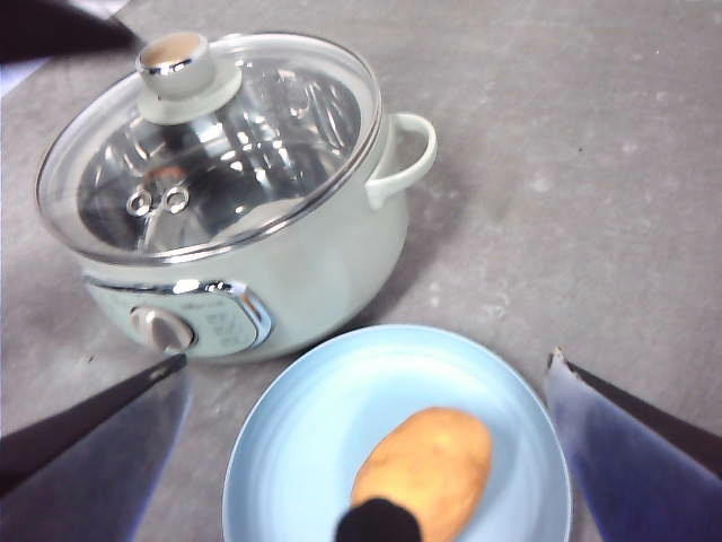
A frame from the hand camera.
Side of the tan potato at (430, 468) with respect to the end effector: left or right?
Confirmed: right.

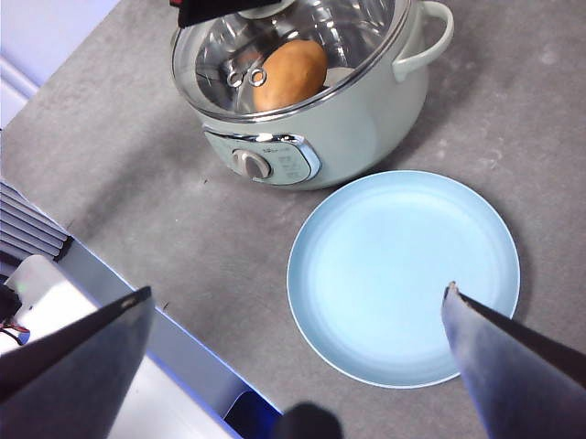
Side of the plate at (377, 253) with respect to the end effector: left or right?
Confirmed: right.

